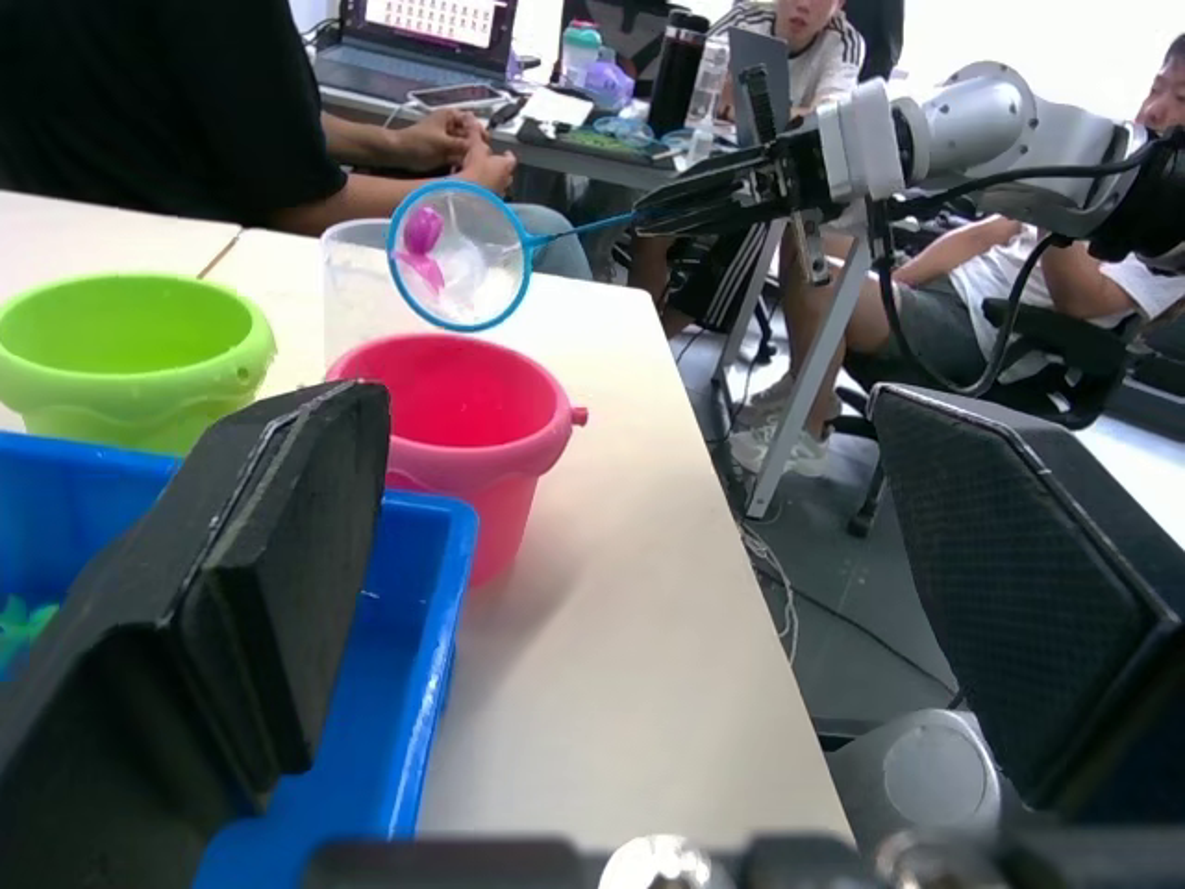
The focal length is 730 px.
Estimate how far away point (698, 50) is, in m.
1.184
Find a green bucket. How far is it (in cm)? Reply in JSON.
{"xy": [113, 360], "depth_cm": 34.9}
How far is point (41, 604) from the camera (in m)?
0.281
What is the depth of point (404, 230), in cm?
34.7
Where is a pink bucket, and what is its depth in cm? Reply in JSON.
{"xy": [484, 421], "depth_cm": 35.7}
